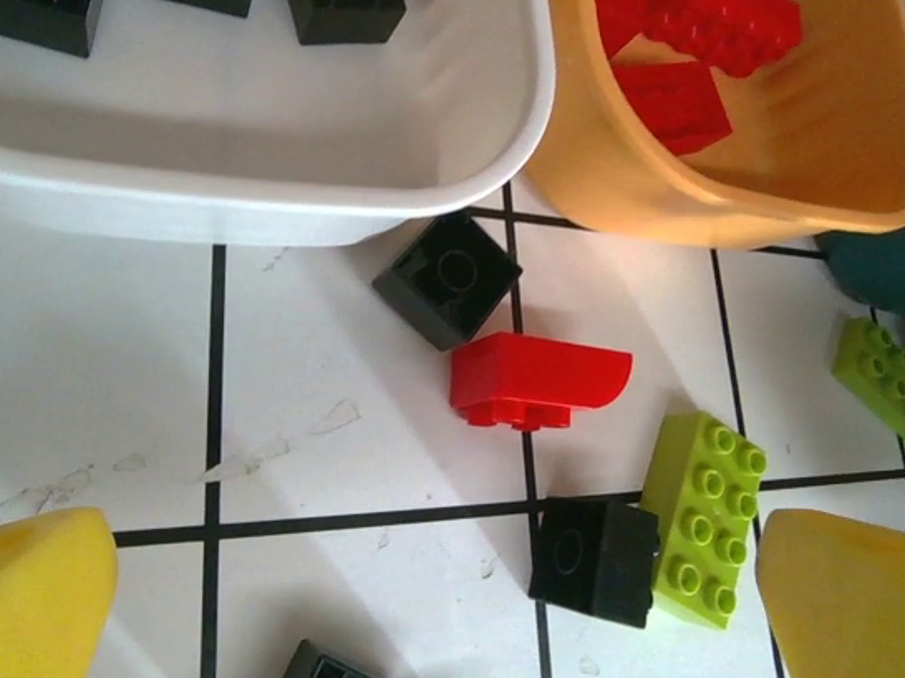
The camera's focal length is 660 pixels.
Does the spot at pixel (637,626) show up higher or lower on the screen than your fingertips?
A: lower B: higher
A: lower
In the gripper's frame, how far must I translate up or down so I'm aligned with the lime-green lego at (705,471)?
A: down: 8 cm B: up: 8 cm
A: down: 8 cm
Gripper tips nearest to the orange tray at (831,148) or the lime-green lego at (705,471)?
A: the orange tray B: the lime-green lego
B: the lime-green lego
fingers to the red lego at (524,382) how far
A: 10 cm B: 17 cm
A: 10 cm
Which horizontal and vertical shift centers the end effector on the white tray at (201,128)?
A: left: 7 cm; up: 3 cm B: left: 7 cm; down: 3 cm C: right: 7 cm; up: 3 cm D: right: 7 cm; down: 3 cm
A: left: 7 cm; up: 3 cm
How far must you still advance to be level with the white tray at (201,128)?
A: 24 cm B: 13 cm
B: 13 cm
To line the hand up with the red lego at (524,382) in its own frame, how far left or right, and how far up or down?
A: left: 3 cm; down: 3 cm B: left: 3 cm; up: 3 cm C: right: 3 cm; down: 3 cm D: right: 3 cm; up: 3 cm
C: right: 3 cm; down: 3 cm
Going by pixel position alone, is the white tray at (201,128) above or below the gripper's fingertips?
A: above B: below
A: above
